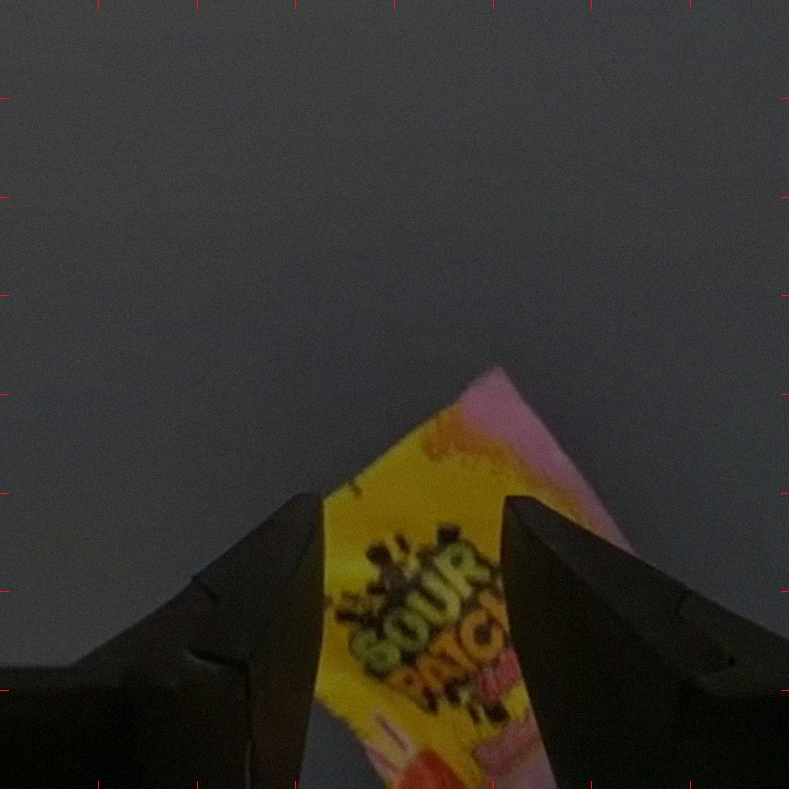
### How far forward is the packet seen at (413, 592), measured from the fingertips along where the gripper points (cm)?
Close to 2.1 cm.

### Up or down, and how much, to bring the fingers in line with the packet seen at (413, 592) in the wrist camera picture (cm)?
A correction of 2.9 cm down.

